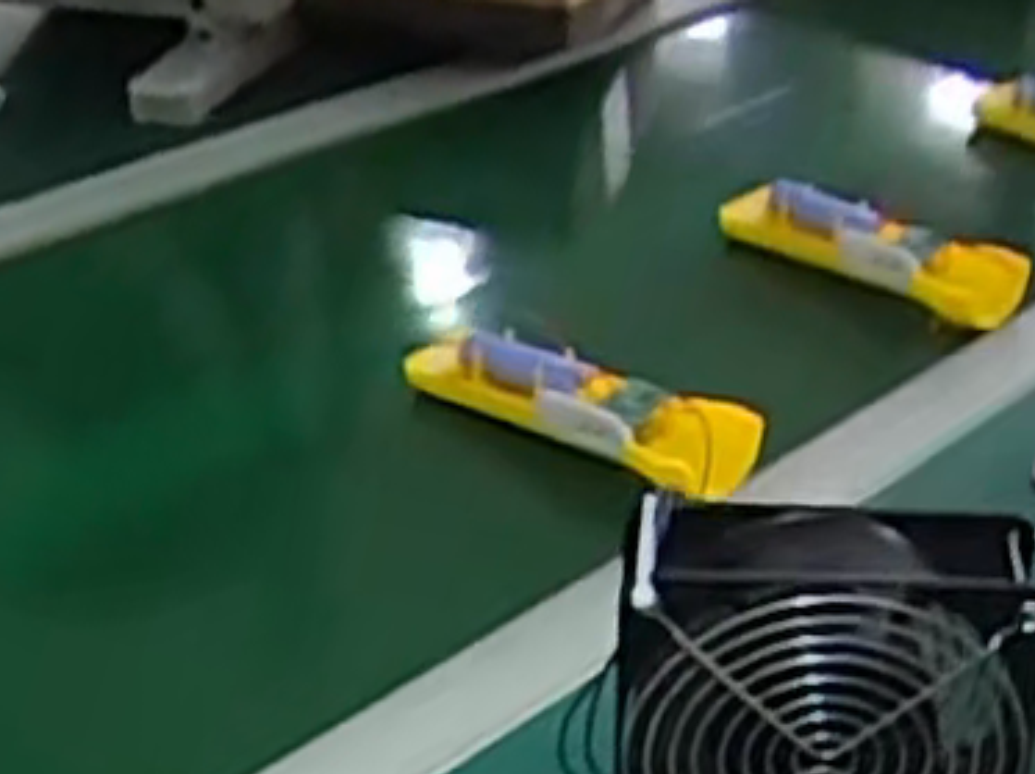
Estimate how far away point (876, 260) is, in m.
0.888
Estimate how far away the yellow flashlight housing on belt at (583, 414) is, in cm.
77.8
